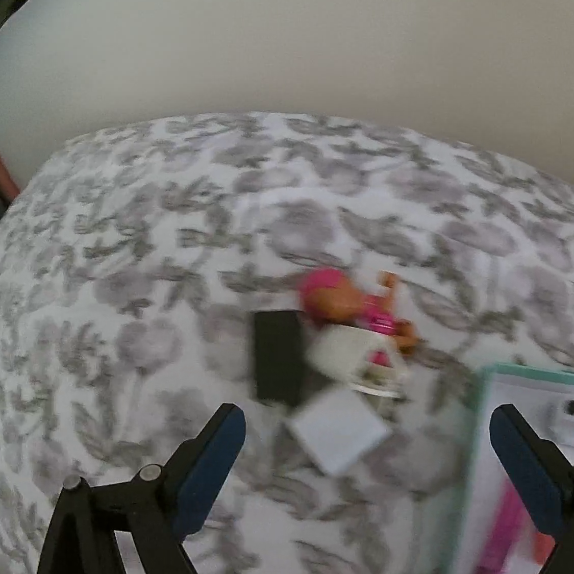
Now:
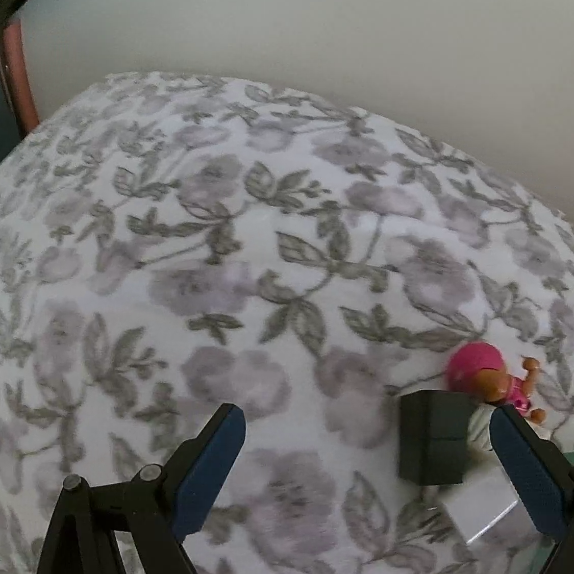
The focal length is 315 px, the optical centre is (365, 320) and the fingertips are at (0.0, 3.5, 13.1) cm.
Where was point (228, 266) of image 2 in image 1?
[142, 262]
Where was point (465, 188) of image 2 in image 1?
[346, 148]
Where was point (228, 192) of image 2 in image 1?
[148, 210]
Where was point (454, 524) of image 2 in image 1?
[309, 447]
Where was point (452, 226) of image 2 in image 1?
[326, 183]
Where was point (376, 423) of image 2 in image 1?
[244, 358]
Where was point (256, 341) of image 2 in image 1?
[160, 311]
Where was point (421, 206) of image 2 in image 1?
[297, 175]
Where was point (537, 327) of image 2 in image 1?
[415, 249]
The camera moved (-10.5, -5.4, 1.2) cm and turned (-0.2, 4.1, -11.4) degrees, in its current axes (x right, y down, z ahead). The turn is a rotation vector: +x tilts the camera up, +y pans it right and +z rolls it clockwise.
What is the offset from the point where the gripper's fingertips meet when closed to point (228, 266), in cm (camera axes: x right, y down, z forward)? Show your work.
Same point in image 1: (142, 262)
Lens distortion: too large to triangulate
Depth by eye ≈ 19.2 cm
Right of the camera ≈ -9.1 cm
Down from the camera ≈ -3.5 cm
From the fingertips = (right, down, depth) − fingertips = (-9.1, -3.5, 19.2) − (0.0, 3.5, 13.1) = (-9.1, -7.0, 6.1) cm
Would closing now pinch that exact spot? no
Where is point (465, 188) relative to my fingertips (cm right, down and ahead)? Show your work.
Same point in image 1: (346, 148)
Lens distortion: too large to triangulate
Depth by eye ≈ 28.6 cm
Right of the camera ≈ 10.1 cm
Down from the camera ≈ -13.3 cm
From the fingertips = (right, down, depth) − fingertips = (10.1, -13.3, 28.6) − (0.0, 3.5, 13.1) = (10.1, -16.8, 15.5) cm
Would closing now pinch that exact spot? no
